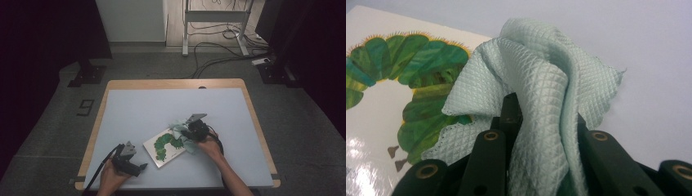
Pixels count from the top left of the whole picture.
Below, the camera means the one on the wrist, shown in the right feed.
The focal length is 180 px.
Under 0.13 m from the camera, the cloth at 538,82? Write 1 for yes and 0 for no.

1

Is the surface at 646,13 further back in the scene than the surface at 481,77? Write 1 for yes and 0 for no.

1

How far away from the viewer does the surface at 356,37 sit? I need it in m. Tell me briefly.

The surface at 356,37 sits about 0.140 m away.

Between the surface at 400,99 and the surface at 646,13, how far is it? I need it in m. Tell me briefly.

Approximately 0.226 m.

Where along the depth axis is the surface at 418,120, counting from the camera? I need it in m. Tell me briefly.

I'd say 0.112 m.

